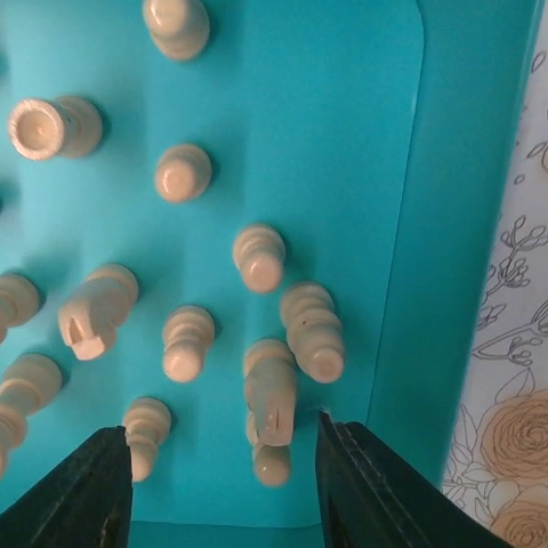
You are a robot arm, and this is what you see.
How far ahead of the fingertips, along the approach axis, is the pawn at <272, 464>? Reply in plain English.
In the gripper's forward direction, the gap from the tips to the pawn at <272, 464> measures 3.3 cm.
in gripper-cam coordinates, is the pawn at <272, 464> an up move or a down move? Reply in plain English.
Judging by the wrist camera, the tool tip reaches alignment with the pawn at <272, 464> by moving down.
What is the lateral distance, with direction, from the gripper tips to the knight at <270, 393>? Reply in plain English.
In the left-right direction, the knight at <270, 393> is displaced from the claw by 0.9 cm right.
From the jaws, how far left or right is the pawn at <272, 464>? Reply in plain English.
The side-to-side move that centers the gripper on the pawn at <272, 464> is 1.1 cm right.
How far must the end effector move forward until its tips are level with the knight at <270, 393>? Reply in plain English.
The approach-axis offset between the TCP and the knight at <270, 393> is 3.5 cm.
